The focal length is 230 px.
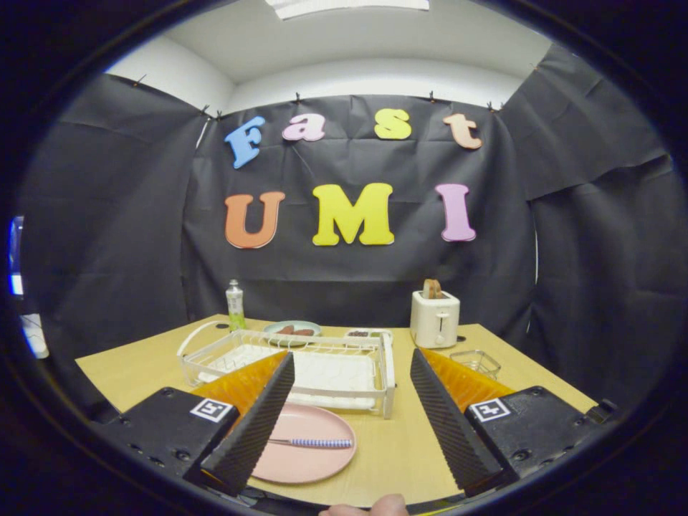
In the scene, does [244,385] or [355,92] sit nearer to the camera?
[244,385]

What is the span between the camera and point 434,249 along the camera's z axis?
95.4 centimetres

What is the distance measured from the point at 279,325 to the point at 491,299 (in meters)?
0.947

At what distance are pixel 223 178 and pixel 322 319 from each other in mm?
990

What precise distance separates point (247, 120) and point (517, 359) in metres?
1.801

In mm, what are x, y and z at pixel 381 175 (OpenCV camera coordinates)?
(171, -440, 1005)

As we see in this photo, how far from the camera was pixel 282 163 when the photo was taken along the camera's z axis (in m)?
1.048

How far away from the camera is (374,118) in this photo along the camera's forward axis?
103.1 cm

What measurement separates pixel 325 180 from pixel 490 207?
2.667ft

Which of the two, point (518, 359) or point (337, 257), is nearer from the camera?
point (518, 359)

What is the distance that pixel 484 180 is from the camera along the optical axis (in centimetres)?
91.5

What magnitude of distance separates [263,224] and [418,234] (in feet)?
2.326

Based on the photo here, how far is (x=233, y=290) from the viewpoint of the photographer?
0.719 meters

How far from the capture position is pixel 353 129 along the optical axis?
3.388 feet

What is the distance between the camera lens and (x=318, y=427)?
24.5 centimetres

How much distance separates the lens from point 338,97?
106.1 centimetres

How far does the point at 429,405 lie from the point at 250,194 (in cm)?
117.8

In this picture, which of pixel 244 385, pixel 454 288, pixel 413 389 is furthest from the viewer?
pixel 454 288

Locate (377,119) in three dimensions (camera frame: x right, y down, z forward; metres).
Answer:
(0.168, -0.870, 1.030)

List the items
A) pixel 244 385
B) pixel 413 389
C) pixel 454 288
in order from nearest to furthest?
pixel 244 385 → pixel 413 389 → pixel 454 288

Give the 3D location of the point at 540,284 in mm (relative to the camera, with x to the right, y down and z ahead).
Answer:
(919, 134, 785)

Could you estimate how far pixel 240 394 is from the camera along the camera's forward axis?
82 mm
